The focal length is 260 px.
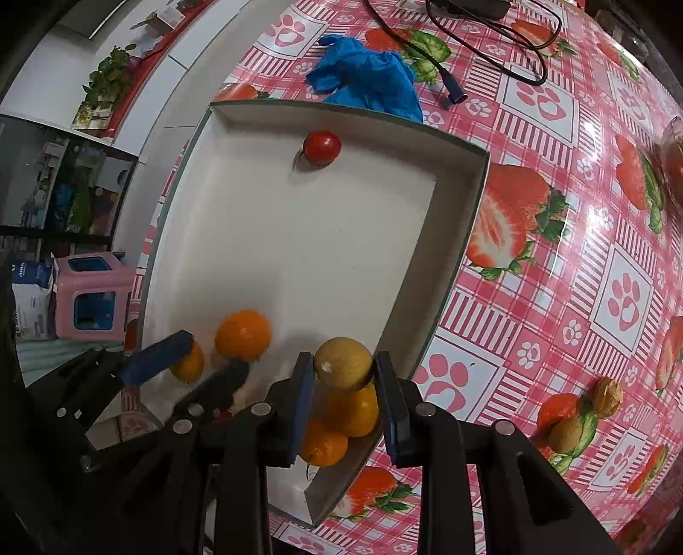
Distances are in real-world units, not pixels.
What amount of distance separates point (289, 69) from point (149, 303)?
24.9 cm

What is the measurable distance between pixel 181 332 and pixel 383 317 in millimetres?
141

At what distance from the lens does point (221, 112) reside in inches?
6.46

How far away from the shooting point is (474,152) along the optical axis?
0.12m

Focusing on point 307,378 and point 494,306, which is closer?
point 307,378

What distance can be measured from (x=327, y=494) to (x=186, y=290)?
213 mm

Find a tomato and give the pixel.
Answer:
[322, 147]

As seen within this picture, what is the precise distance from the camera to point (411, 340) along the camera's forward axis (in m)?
0.15

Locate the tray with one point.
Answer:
[459,222]

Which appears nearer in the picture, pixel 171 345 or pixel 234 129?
pixel 171 345

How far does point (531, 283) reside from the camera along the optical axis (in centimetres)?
14.1

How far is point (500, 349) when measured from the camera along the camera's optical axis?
0.15 metres

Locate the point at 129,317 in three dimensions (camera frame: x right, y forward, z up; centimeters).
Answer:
(-20.7, 19.1, -2.6)

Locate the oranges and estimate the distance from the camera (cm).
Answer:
[242,334], 14.8 cm

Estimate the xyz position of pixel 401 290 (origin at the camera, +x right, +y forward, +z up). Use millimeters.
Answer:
(35, 160, 1)

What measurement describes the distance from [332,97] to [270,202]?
96 mm

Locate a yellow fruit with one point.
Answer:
(342, 364)

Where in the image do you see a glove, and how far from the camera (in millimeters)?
[367,77], 141 millimeters

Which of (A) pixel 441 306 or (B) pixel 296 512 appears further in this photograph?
(B) pixel 296 512

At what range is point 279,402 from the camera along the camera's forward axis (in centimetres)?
8.2

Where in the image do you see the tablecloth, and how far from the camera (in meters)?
(555, 299), 0.136 meters

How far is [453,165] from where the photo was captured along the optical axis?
0.14 m

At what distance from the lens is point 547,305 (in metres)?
0.14
